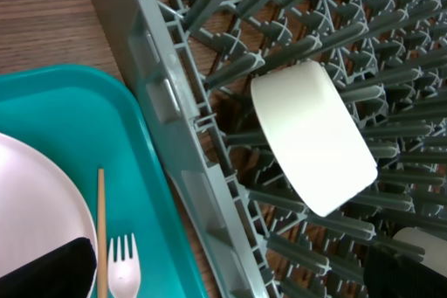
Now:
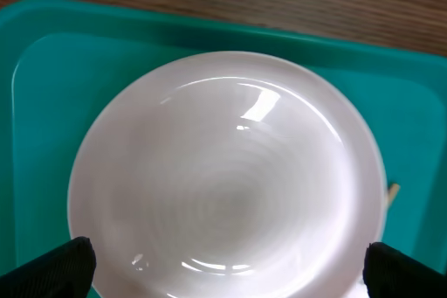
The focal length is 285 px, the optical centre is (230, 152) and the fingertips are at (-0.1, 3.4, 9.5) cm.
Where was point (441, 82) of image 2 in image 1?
[84, 81]
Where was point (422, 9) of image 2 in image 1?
[40, 33]
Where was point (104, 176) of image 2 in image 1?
out of view
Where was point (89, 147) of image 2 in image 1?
out of view
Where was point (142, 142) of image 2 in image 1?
out of view
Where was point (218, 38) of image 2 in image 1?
out of view
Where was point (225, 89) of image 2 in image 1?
out of view
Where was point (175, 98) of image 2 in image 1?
out of view
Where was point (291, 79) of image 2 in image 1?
out of view
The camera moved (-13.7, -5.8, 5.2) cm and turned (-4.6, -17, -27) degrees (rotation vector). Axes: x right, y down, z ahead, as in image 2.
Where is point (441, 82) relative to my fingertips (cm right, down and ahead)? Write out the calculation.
Match in image 1: (84, 81)
Lens distortion: small
With the camera's turn undone = (84, 81) rotated by (4.6, 17, 27) degrees = (223, 26)
Disparity in x = 223 - 441 = -218 px
Pixels from centre = 223 - 230 = -7 px
Depth = (focal length * move right - pixels from centre * move ahead) / disparity = (285 * (-13.7) - (-7) * 5.2) / (-218) = (-3904.5 - (-36.4)) / (-218) = -3868.1 / (-218) = 17.7 cm
Right of the camera ~ 13.3 cm
Down from the camera ~ -4.4 cm
Offset = (right, down, depth) - fingertips = (13.3, -4.4, 17.7) - (-0.1, 3.4, 9.5) = (13.4, -7.8, 8.2) cm
If I closed now, would that point be between the fingertips? no
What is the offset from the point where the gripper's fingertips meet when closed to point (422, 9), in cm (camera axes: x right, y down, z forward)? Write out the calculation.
Match in image 1: (40, 33)
Lens distortion: small
With the camera's turn undone = (40, 33) rotated by (4.6, 17, 27) degrees = (207, -31)
Disparity in x = 207 - 422 = -215 px
Pixels from centre = 207 - 230 = -23 px
Depth = (focal length * move right - pixels from centre * move ahead) / disparity = (285 * (-13.7) - (-23) * 5.2) / (-215) = (-3904.5 - (-119.6)) / (-215) = -3784.9 / (-215) = 17.6 cm
Right of the camera ~ 12.0 cm
Down from the camera ~ -9.0 cm
Offset = (right, down, depth) - fingertips = (12.0, -9.0, 17.6) - (-0.1, 3.4, 9.5) = (12.1, -12.4, 8.1) cm
If I closed now, would that point be between the fingertips? no
